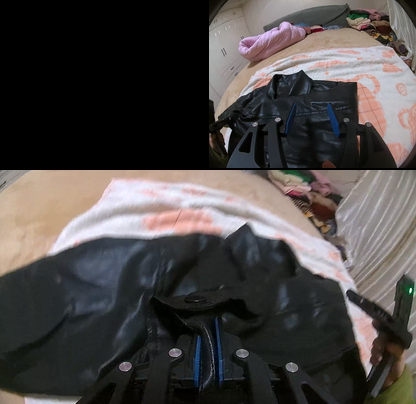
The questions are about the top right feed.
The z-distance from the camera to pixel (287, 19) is 129.8 centimeters.
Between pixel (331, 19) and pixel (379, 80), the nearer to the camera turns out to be pixel (379, 80).
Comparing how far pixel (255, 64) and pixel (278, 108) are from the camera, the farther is pixel (255, 64).
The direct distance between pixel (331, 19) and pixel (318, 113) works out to 182.6 centimeters.
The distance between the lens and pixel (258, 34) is 165.1 centimeters.
